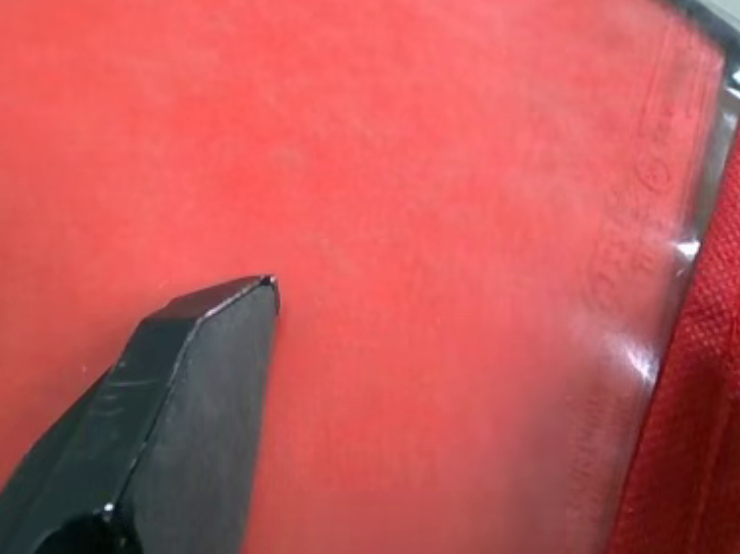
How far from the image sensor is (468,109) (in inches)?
5.03

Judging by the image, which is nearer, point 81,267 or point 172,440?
point 172,440

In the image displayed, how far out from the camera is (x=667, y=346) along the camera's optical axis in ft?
0.369

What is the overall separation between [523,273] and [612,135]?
33 millimetres

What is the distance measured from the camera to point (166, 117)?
0.384 feet

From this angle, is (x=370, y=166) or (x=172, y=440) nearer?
(x=172, y=440)

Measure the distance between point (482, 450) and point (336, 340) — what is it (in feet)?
0.079

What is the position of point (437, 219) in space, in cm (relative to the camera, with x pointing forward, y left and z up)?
(11.8, -1.0, 0.9)

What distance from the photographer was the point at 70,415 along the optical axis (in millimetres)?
71

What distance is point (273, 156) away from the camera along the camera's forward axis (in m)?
0.118

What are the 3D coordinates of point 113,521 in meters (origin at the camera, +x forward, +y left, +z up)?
(0.060, 0.019, -0.018)

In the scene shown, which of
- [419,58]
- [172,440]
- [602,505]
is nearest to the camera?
[172,440]

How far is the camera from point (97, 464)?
0.064m

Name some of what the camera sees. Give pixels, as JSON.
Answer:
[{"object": "clear panel", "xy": [304, 129]}]

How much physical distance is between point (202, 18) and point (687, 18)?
0.093 m

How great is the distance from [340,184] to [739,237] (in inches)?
2.52

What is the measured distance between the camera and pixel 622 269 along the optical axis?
118 millimetres

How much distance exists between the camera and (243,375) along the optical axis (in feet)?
0.305
